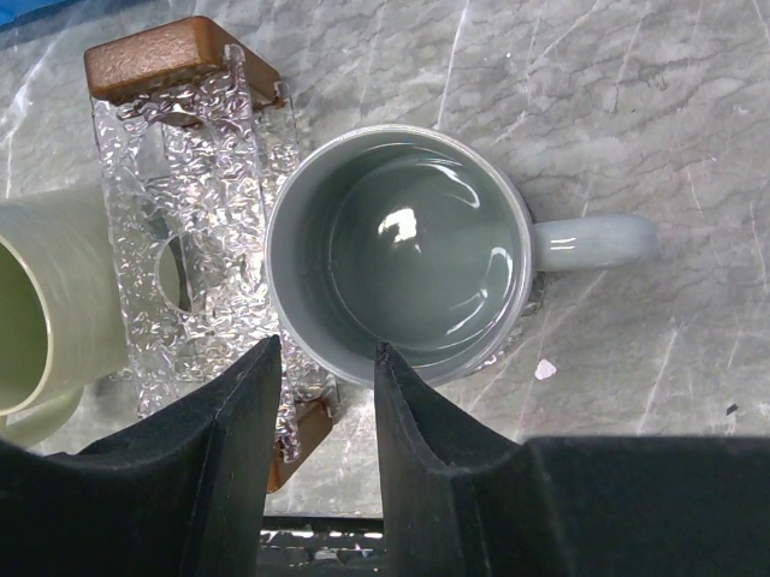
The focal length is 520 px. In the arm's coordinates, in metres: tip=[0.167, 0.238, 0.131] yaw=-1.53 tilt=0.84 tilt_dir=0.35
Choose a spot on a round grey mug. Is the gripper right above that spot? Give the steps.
Round grey mug: at (408, 249)
Going straight down, the gripper lands at: (409, 307)
Error right in the image ≈ -0.002 m
Error up in the image ≈ 0.028 m
Image right, in the arm's axes = (cos(yaw), sin(yaw)) = (cos(-1.53), sin(-1.53)) = (0.041, -0.999)
Image up, in the arm's axes = (-sin(yaw), cos(yaw)) = (0.999, 0.041)
Move = error right × image right + error up × image up = -0.002 × (0.041, -0.999) + 0.028 × (0.999, 0.041) = (0.028, 0.003) m
Goal = tip + move = (0.167, 0.238) + (0.028, 0.003) = (0.195, 0.241) m
Distance to move = √(0.028² + 0.003²) = 0.028 m
Lined up (within 0.02 m)? 0.028 ≥ 0.02, so no
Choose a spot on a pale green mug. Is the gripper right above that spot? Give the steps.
Pale green mug: at (7, 323)
Going straight down, the gripper lands at: (409, 307)
Error right in the image ≈ -0.202 m
Error up in the image ≈ -0.011 m
Image right, in the arm's axes = (cos(yaw), sin(yaw)) = (cos(-1.53), sin(-1.53)) = (0.041, -0.999)
Image up, in the arm's axes = (-sin(yaw), cos(yaw)) = (0.999, 0.041)
Move = error right × image right + error up × image up = -0.202 × (0.041, -0.999) + (-0.011) × (0.999, 0.041) = (-0.019, 0.201) m
Goal = tip + move = (0.167, 0.238) + (-0.019, 0.201) = (0.148, 0.439) m
Distance to move = √((-0.019)² + 0.201²) = 0.202 m
Lined up (within 0.02 m)? 0.202 ≥ 0.02, so no
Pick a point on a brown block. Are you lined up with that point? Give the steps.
Brown block: at (175, 53)
Going straight down, the gripper lands at: (409, 307)
Error right in the image ≈ -0.077 m
Error up in the image ≈ 0.105 m
Image right, in the arm's axes = (cos(yaw), sin(yaw)) = (cos(-1.53), sin(-1.53)) = (0.041, -0.999)
Image up, in the arm's axes = (-sin(yaw), cos(yaw)) = (0.999, 0.041)
Move = error right × image right + error up × image up = -0.077 × (0.041, -0.999) + 0.105 × (0.999, 0.041) = (0.102, 0.081) m
Goal = tip + move = (0.167, 0.238) + (0.102, 0.081) = (0.269, 0.319) m
Distance to move = √(0.102² + 0.081²) = 0.130 m
Lined up (within 0.02 m)? 0.130 ≥ 0.02, so no
